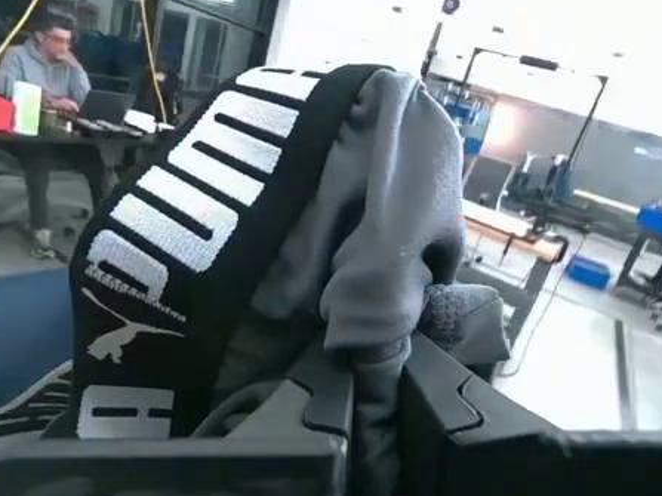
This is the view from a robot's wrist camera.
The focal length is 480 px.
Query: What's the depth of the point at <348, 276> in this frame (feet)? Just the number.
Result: 0.3
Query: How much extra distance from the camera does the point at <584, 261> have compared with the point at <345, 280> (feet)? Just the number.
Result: 15.0
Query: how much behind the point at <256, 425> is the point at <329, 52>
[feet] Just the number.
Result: 14.8
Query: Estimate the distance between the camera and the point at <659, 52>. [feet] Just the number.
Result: 13.4
